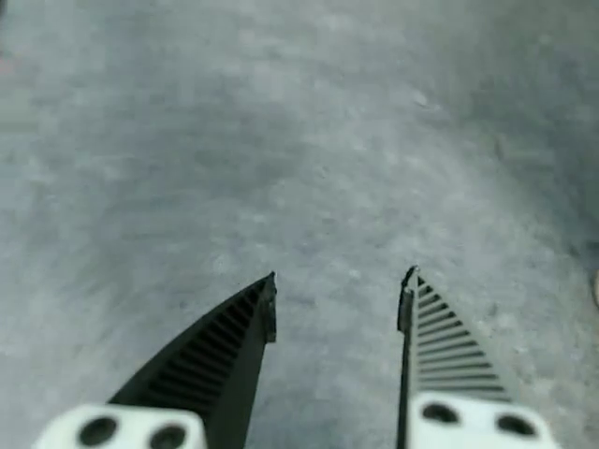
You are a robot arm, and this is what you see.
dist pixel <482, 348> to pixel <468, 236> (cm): 12
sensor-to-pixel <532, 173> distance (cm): 20
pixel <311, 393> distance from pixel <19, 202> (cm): 19
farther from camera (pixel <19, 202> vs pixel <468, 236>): pixel <19, 202>
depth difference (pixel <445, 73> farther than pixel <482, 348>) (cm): 11
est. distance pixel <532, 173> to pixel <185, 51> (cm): 18
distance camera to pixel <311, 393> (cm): 20
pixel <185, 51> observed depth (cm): 23
